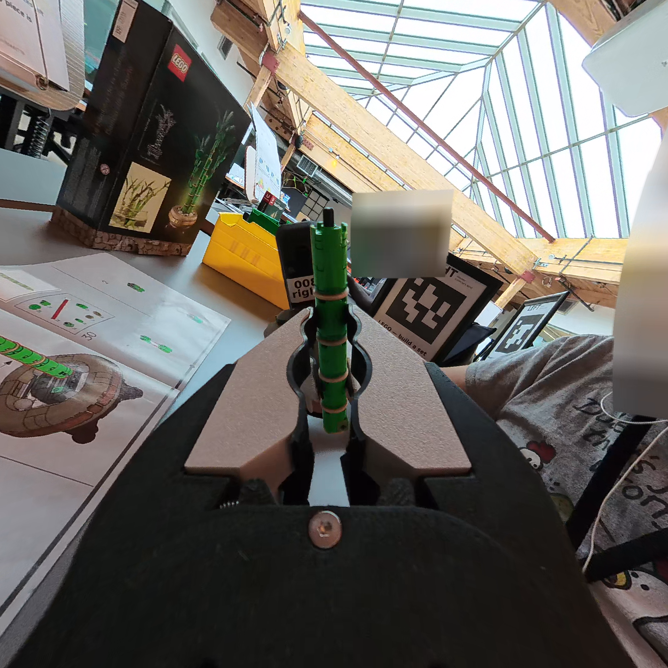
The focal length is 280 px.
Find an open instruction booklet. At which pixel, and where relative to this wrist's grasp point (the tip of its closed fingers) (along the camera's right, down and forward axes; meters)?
(90, 343), offset (-0.194, 0.022, 0.071)

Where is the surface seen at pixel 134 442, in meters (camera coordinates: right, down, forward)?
(-0.128, 0.069, 0.180)

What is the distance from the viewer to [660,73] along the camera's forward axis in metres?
1.520

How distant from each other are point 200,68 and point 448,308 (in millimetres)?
648

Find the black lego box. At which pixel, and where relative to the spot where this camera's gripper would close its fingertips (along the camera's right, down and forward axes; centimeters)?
(144, 144), offset (-22.4, -21.0, 18.0)

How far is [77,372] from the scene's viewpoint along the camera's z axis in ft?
0.630

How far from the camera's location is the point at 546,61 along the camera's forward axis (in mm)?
4213

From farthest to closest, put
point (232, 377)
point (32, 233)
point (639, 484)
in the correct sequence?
point (32, 233), point (639, 484), point (232, 377)

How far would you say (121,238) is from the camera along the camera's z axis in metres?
0.380

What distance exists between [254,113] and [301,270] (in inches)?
57.76

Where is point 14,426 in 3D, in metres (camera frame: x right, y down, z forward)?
(-0.171, 0.049, 0.150)

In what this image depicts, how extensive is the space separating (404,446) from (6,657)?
0.526 feet

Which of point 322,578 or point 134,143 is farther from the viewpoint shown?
point 134,143

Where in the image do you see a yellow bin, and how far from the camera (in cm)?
(246,253), 55.0 cm

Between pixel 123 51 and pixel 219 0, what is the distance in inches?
290.03

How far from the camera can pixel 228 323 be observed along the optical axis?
40.5 cm

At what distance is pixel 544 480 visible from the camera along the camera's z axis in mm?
301

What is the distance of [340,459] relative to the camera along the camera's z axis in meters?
0.303

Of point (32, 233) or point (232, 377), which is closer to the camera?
point (232, 377)

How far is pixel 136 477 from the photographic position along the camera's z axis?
6.2 centimetres
